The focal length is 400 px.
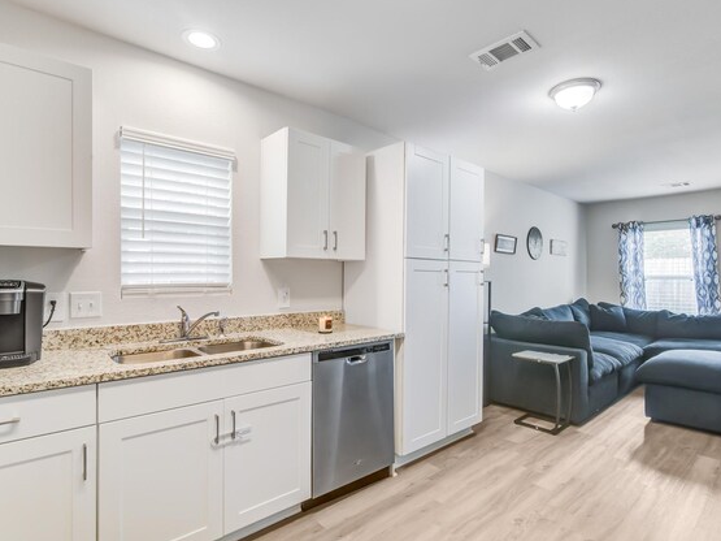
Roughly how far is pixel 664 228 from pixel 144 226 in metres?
6.89

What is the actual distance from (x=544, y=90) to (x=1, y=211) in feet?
9.93

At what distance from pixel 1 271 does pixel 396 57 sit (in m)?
2.25

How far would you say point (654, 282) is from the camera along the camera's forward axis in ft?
20.1

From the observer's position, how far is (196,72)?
2.45m

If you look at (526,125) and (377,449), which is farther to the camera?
(526,125)

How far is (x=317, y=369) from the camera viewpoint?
86.4 inches

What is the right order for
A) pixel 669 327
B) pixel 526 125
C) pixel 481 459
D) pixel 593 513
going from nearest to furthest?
1. pixel 593 513
2. pixel 481 459
3. pixel 526 125
4. pixel 669 327

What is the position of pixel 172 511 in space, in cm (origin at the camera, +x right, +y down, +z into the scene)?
(-79, 101, 173)

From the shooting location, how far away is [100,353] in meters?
1.94

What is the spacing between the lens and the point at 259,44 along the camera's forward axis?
2212mm

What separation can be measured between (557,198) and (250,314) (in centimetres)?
530

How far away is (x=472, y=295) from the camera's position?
3154 mm

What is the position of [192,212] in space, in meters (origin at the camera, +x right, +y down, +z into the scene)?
(-0.99, -0.34, 2.43)

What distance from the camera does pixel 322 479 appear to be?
2220 millimetres

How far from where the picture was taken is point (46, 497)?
146cm

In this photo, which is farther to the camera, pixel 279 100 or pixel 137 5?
pixel 279 100

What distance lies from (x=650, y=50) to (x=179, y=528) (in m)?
3.33

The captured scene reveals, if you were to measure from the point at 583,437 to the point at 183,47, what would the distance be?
12.8 feet

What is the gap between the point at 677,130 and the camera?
3.32m

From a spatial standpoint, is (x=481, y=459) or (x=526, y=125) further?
(x=526, y=125)

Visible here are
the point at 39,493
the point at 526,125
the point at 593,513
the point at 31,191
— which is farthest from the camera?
the point at 526,125

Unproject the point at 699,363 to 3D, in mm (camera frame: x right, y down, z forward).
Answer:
(2810, 769, 3255)
